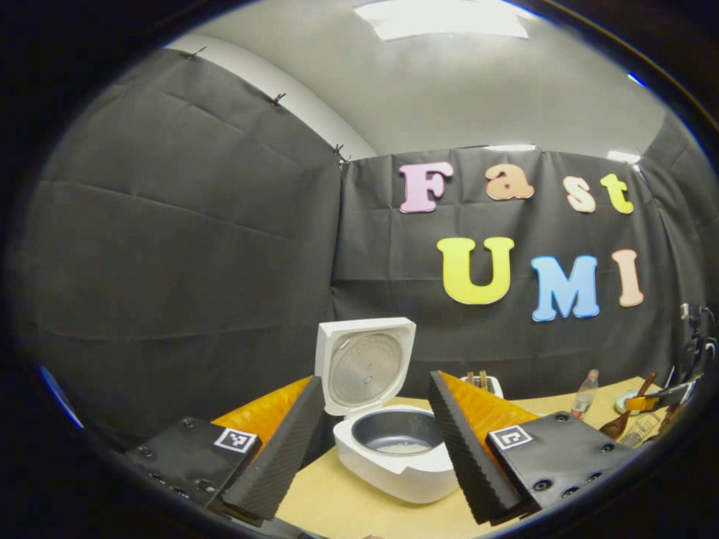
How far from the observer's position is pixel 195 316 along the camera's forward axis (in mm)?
566

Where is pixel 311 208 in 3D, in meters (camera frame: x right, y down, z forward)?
(-0.231, -0.332, 1.101)

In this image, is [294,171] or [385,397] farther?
[294,171]

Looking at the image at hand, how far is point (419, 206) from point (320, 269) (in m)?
0.59

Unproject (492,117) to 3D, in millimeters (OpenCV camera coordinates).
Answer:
(1397, -1892, 1796)

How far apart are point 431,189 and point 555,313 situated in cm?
89.2

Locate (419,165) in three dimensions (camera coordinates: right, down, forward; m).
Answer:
(0.322, -0.659, 1.190)

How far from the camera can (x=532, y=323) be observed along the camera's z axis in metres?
0.76

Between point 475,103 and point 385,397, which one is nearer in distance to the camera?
point 385,397

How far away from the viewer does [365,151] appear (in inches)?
108.77

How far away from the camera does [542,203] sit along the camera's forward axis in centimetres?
84.3

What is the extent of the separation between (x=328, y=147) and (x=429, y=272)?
1.04 metres

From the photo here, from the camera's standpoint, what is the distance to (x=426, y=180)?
1.14 metres

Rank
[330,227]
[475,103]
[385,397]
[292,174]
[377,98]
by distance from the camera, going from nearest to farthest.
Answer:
[385,397], [292,174], [330,227], [475,103], [377,98]

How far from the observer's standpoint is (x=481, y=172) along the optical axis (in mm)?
1017

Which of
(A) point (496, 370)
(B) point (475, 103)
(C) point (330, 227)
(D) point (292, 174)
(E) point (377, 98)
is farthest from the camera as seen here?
(E) point (377, 98)

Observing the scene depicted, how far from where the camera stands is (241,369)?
67.2 cm

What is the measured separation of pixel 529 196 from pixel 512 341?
0.76m

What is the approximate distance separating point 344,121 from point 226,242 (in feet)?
8.52

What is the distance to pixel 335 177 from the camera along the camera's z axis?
1.30 meters

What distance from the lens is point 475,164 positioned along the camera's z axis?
1.04 metres

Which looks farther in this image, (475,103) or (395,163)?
(475,103)

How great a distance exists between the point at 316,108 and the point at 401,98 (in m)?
0.91
